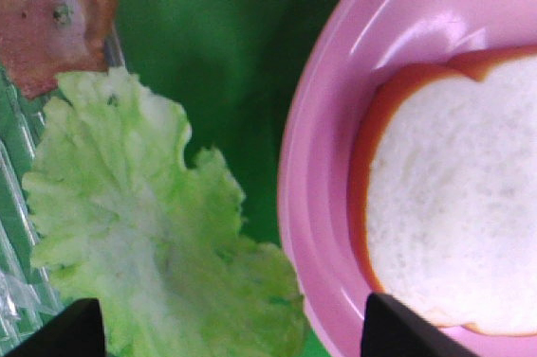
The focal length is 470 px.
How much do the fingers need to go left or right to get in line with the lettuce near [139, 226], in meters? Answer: Left by 0.025 meters.
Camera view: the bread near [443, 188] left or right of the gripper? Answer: Right.
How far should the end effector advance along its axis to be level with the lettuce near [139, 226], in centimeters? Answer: 1.9 centimeters.
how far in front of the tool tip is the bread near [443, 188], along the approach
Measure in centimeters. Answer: 4.5 centimeters.
